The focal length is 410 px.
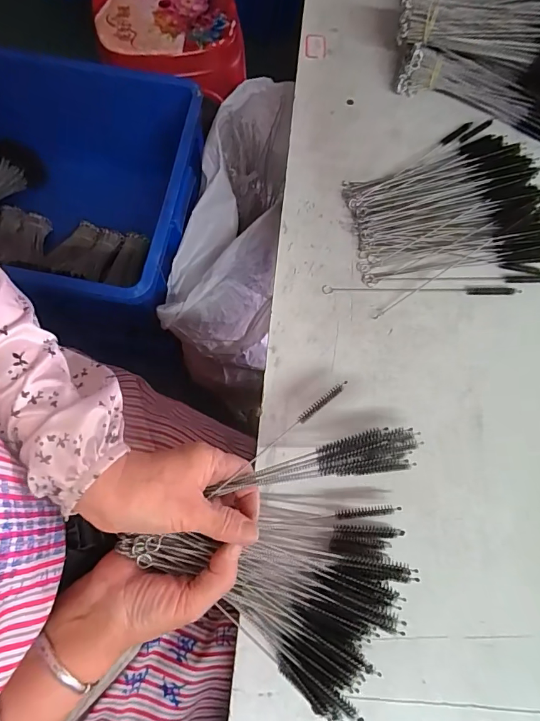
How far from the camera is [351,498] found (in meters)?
0.35

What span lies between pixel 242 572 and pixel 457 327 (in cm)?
29.6

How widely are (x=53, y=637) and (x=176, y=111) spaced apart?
766 mm

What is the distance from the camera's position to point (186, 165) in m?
0.66

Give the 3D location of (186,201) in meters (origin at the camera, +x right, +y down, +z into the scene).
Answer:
(-0.136, -0.261, 0.669)

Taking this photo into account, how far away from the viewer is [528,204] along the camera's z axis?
1.345 feet

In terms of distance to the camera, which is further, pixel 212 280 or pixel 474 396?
pixel 212 280

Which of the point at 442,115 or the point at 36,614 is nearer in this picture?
the point at 36,614

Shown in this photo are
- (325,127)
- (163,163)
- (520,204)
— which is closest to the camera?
(520,204)

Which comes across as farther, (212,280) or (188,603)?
(212,280)

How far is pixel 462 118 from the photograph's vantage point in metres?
0.47

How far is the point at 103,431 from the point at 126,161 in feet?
2.53

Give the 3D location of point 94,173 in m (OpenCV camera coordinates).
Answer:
(-0.384, -0.409, 0.895)

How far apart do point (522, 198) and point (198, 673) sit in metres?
0.54

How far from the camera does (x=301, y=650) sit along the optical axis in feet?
0.99

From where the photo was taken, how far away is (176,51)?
0.76 m

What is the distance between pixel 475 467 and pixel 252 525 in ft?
0.68

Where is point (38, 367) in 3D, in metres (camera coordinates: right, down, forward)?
(-0.151, 0.004, 0.266)

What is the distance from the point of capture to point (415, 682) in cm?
31.5

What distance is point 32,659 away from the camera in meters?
0.25

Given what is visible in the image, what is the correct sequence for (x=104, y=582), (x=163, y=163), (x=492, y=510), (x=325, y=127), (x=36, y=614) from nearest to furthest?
(x=36, y=614), (x=104, y=582), (x=492, y=510), (x=325, y=127), (x=163, y=163)

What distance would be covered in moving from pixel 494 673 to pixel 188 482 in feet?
0.94

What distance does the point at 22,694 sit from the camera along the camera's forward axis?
9.66 inches
